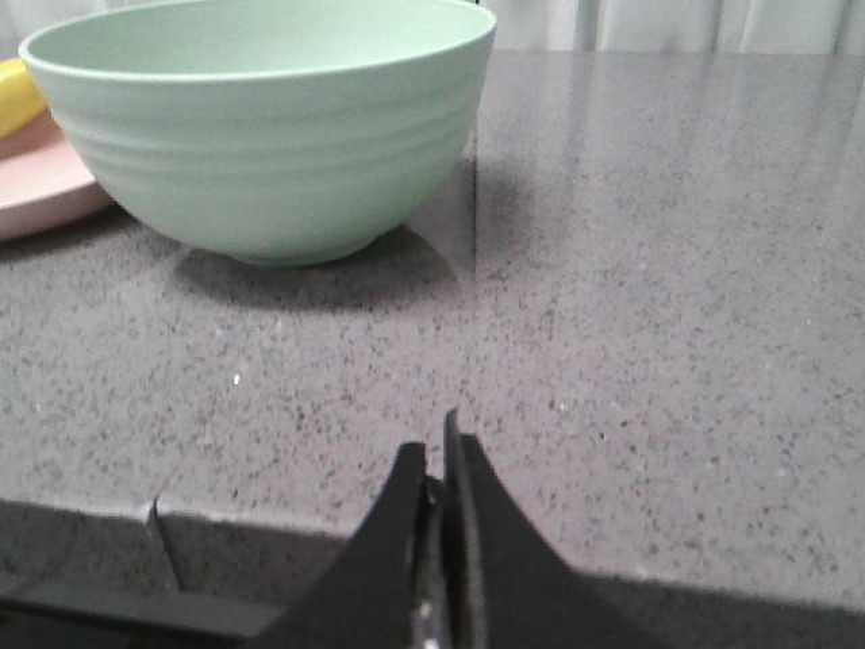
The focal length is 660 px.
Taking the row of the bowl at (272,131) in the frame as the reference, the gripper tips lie below it.
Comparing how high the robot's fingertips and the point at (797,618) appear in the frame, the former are higher.
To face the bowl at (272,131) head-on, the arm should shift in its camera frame up.
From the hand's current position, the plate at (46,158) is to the left.
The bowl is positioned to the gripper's left.
